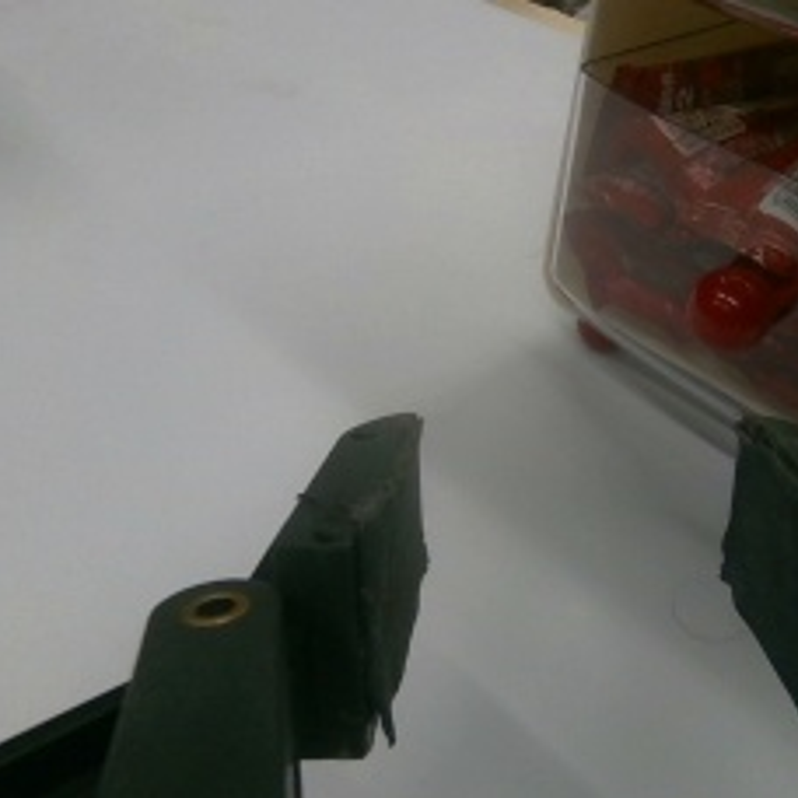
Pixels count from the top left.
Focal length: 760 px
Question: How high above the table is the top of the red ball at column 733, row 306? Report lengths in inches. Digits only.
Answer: 2.5

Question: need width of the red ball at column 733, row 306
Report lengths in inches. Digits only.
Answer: 0.7

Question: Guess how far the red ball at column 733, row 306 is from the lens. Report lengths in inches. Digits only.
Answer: 6.0

